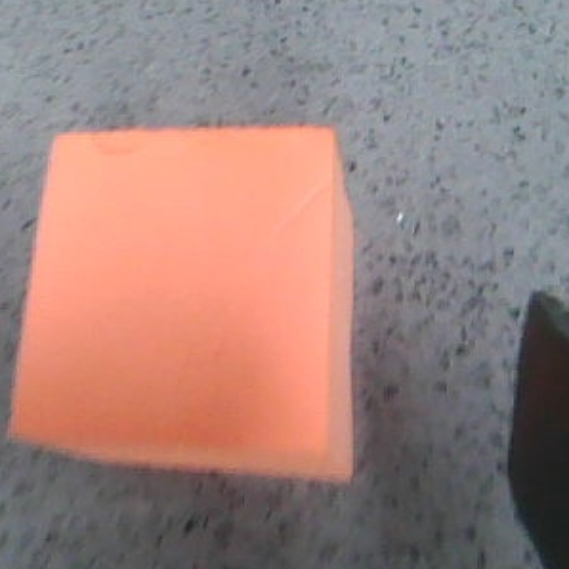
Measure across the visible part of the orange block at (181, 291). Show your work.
Real size ~ 6.5 cm
Edges: (181, 130), (181, 466)
Size in pixels = 466 - 130 = 336 px
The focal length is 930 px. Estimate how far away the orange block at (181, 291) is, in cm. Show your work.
Distance = focal length * real size / size in pixels = 930 * 6.5 / 336 = 18.0 cm
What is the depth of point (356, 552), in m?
0.209
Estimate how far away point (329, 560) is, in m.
0.210
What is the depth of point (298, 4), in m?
0.265
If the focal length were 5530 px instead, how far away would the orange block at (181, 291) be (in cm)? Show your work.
Distance = focal length * real size / size in pixels = 5530 * 6.5 / 336 = 107.0 cm
